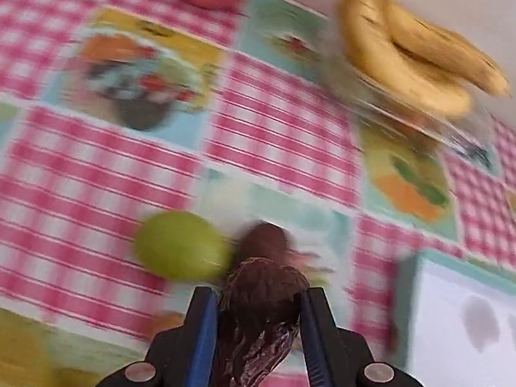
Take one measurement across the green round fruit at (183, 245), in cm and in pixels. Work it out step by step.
Physical span ≈ 3.8 cm
Edge pixels: (168, 281), (197, 215)
Span in pixels = sqrt((197 - 168)^2 + (281 - 215)^2) = 72 px
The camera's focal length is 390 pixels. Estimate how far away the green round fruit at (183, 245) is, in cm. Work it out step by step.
Depth = focal length * physical span / span in pixels = 390 * 3.8 / 72 = 20.6 cm
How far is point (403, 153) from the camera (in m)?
0.352
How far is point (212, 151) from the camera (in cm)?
26.5
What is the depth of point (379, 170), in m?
0.322
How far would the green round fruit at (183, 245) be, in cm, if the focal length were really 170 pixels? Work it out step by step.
Depth = focal length * physical span / span in pixels = 170 * 3.8 / 72 = 9.0 cm
